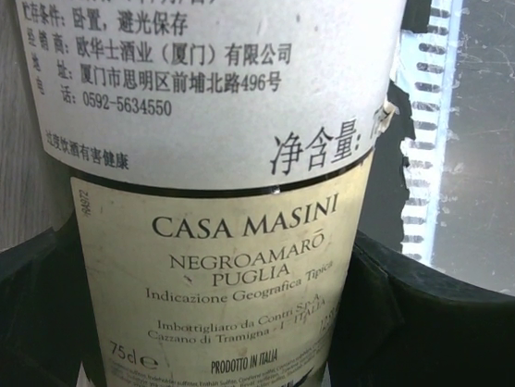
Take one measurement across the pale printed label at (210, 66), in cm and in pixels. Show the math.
True span ≈ 6.3 cm
Edges: (28, 66), (390, 66)
Span in the image = 390 - 28 = 362 px
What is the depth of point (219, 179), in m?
0.064
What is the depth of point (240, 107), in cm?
5.9
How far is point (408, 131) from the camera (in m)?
0.226
